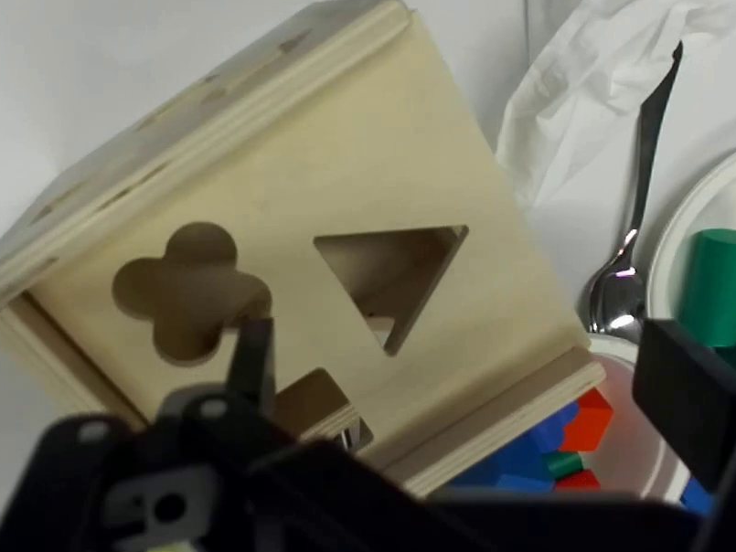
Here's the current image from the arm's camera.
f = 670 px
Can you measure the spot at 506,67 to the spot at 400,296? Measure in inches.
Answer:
6.6 in
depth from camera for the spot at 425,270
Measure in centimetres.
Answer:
22.6 cm
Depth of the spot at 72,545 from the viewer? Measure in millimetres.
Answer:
83 mm
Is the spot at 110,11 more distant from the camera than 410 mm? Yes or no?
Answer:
no
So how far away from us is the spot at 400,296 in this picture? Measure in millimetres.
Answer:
226 mm
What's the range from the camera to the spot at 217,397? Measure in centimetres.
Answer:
11.7 cm
